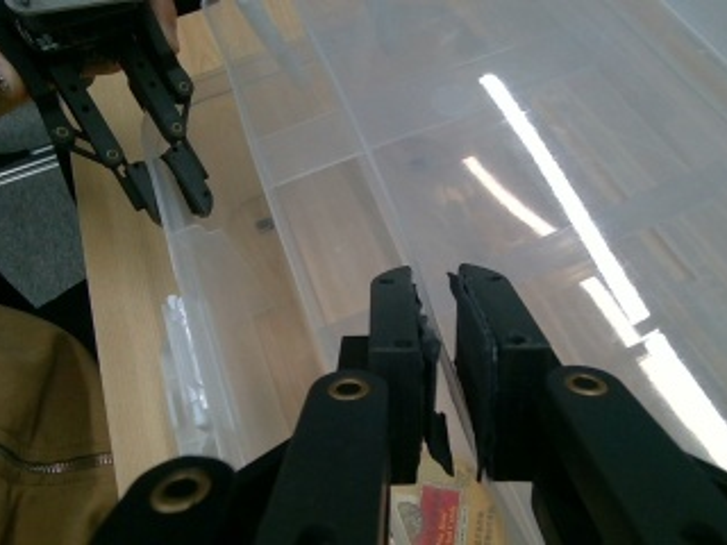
Measured from the camera, the surface at 162,328 is 0.332 metres away.
The surface at 55,294 and the surface at 60,194 are 0.291 metres apart.
Relative to the camera, the surface at 39,255 sits at a depth of 1.178 metres.
